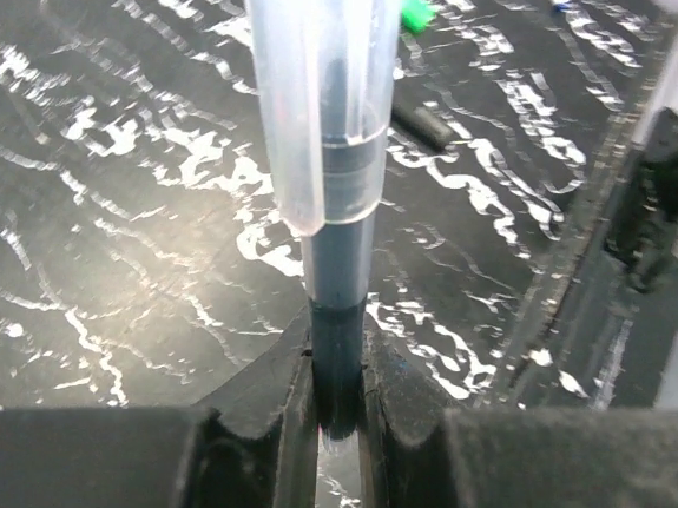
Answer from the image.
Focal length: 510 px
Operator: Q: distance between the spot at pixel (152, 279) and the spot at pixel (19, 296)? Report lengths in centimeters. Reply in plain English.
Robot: My estimate is 7.5 cm.
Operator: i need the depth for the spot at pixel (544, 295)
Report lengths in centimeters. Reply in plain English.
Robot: Estimated at 42.9 cm.
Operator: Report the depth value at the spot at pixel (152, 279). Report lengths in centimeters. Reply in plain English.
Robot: It's about 32.7 cm away.
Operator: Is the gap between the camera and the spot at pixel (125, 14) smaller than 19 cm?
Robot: no
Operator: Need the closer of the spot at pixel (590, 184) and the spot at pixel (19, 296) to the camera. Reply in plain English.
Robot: the spot at pixel (19, 296)
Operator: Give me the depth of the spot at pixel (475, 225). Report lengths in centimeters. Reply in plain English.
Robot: Around 42.1 cm.
